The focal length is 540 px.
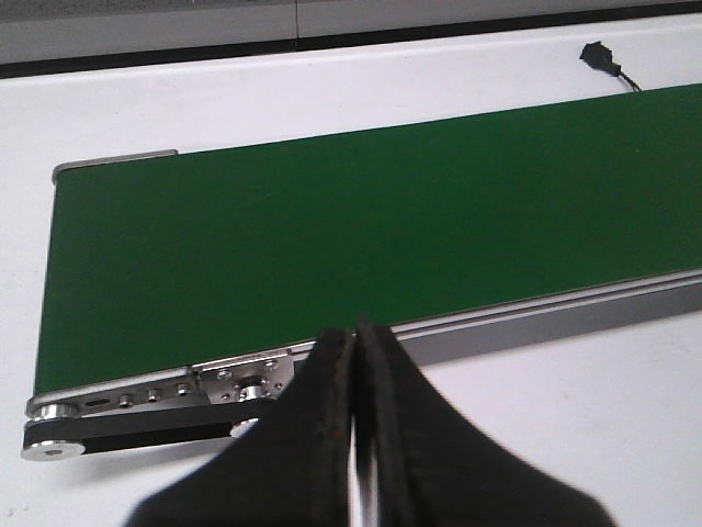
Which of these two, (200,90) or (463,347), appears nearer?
(463,347)

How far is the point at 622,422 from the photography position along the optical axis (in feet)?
1.110

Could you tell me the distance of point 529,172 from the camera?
14.17 inches

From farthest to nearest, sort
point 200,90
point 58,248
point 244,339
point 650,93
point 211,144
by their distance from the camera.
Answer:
point 200,90, point 211,144, point 650,93, point 58,248, point 244,339

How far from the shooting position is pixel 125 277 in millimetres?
307

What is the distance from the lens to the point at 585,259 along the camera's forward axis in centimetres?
32.2

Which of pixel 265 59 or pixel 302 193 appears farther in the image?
pixel 265 59

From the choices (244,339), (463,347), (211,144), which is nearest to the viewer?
(244,339)

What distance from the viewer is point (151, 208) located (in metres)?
0.335

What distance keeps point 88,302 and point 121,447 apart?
0.259 feet

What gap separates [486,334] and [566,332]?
0.066m

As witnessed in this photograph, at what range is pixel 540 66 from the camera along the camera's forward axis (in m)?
0.531

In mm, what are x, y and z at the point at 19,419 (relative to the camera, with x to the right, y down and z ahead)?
(-201, 109, 328)

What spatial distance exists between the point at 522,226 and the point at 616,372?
11.9 centimetres

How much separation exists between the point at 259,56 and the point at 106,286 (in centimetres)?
30.5

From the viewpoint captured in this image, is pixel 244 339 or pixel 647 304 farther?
pixel 647 304

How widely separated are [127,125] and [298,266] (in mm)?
249

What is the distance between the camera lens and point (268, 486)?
2.44 inches

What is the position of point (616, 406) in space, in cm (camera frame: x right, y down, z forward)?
(16.8, 10.6, 34.4)

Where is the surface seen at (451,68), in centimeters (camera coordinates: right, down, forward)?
(9.7, -16.6, 52.6)

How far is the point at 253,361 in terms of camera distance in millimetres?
286

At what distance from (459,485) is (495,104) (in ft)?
1.568

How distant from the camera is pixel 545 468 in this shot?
32.3cm
